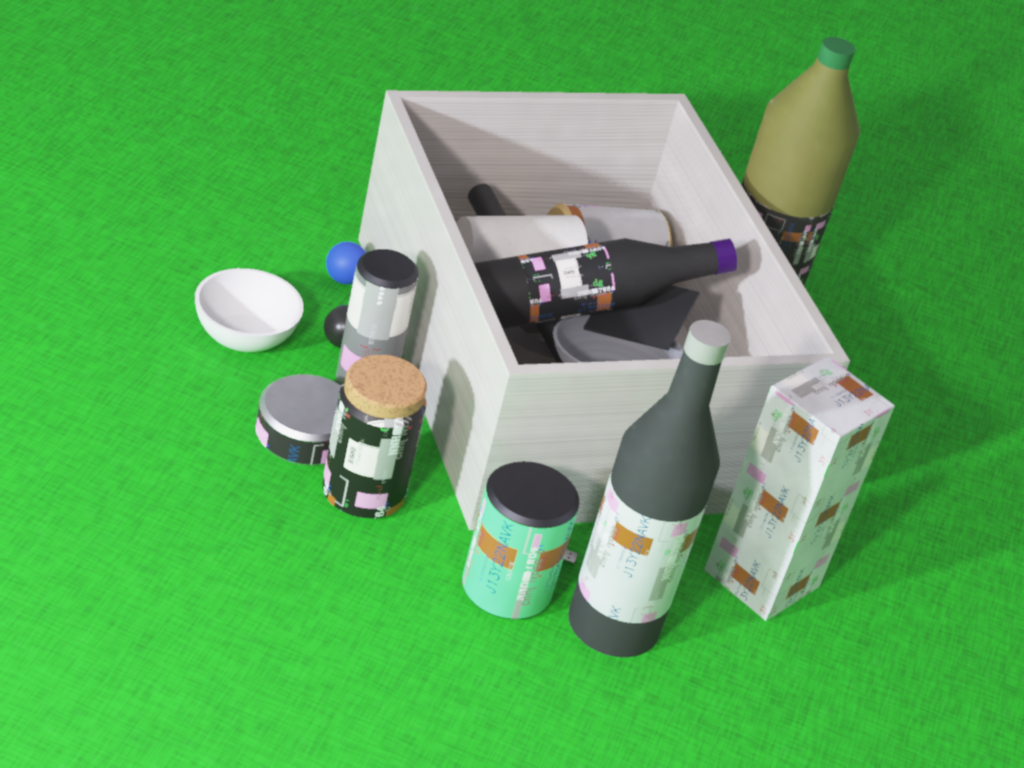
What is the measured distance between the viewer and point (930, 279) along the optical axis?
2.116 meters

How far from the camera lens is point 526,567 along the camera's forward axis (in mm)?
1577

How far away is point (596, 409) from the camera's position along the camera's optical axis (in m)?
1.637

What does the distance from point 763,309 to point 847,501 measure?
9.14 inches

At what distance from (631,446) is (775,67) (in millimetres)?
1009

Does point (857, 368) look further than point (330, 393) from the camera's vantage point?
Yes

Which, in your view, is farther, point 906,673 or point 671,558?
point 906,673

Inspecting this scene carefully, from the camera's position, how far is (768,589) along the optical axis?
1.660m

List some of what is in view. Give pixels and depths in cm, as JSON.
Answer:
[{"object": "bottle", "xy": [594, 277], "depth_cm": 173.7}]

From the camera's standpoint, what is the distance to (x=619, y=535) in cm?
153.9

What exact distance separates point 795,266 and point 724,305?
8.4cm

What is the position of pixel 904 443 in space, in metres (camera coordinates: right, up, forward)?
(0.365, -0.055, 1.895)

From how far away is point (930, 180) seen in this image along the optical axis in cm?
226.9

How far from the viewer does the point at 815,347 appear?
171.8 cm

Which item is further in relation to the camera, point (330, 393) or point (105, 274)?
point (105, 274)

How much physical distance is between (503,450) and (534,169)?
41.6 cm

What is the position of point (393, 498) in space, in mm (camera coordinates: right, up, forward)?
(-97, -94, 1663)

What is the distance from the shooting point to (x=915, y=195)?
2.238 meters
